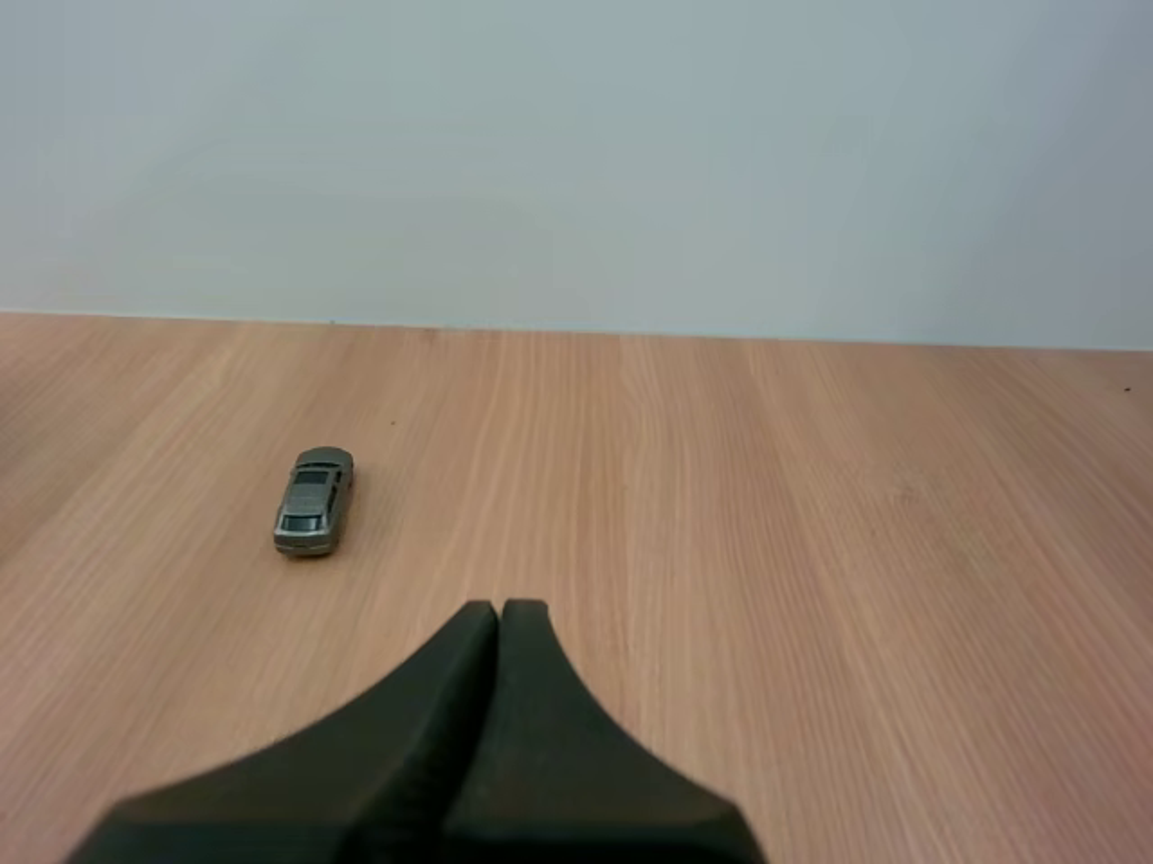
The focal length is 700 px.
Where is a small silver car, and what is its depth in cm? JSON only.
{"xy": [314, 508], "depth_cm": 29.7}
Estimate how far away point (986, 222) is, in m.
0.43
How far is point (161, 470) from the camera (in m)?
0.35
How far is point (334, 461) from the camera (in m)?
0.33
